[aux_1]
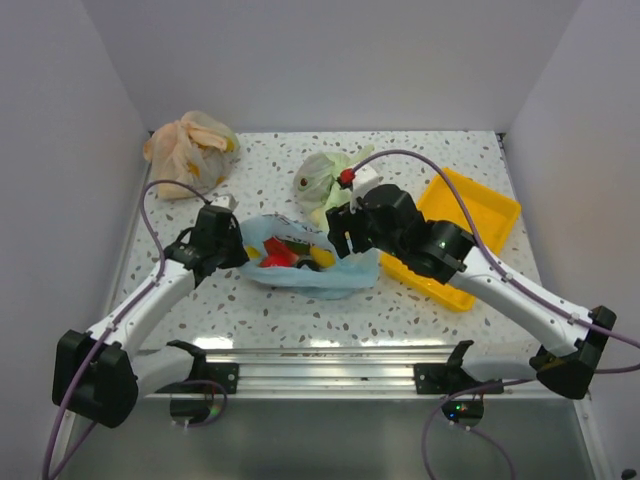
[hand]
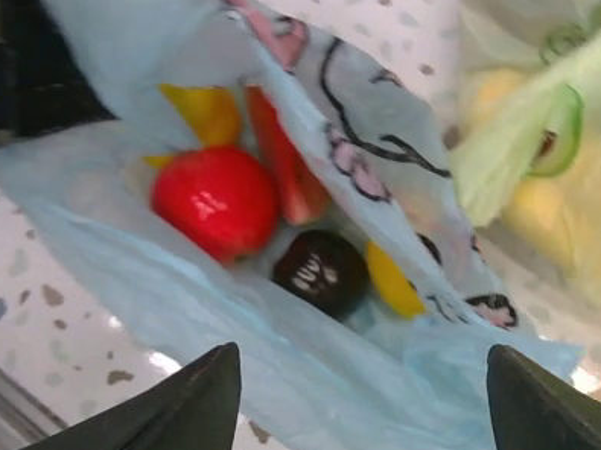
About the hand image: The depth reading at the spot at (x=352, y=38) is 46.0 cm.
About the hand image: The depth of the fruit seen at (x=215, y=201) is 36.9 cm.
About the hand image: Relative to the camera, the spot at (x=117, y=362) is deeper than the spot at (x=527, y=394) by 33.0 cm.
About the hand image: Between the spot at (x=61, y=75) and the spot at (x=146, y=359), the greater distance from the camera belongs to the spot at (x=146, y=359).
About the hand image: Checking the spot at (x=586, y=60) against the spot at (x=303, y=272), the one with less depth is the spot at (x=586, y=60).
